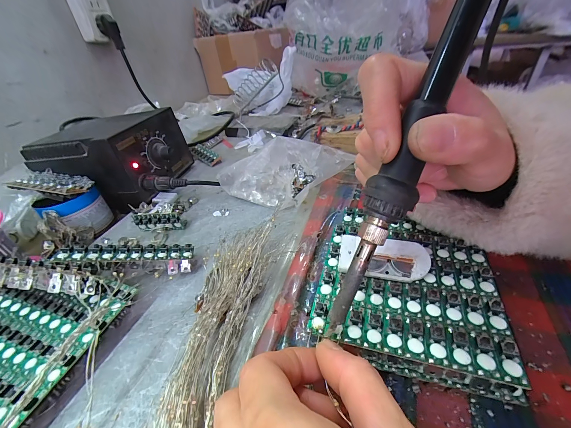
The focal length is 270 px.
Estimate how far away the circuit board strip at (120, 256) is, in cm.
20.4
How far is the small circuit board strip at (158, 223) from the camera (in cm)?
26.0
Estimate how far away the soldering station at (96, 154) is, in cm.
33.0
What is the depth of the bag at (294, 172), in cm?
28.9
